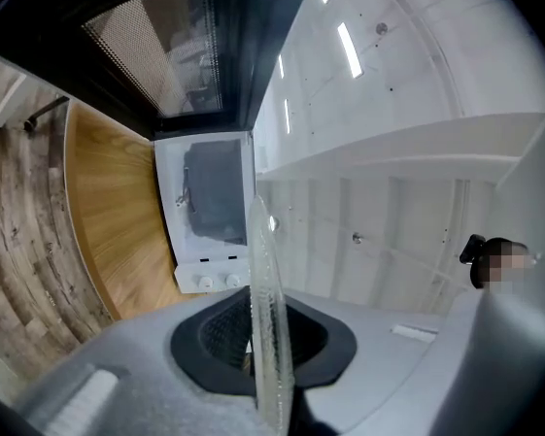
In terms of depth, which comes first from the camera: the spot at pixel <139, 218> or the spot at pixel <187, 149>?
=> the spot at pixel <139, 218>
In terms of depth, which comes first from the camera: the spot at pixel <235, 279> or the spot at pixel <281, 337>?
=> the spot at pixel <281, 337>
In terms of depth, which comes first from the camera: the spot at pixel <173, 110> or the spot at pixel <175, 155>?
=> the spot at pixel <173, 110>
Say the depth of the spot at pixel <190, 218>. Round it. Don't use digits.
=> thirty-four centimetres
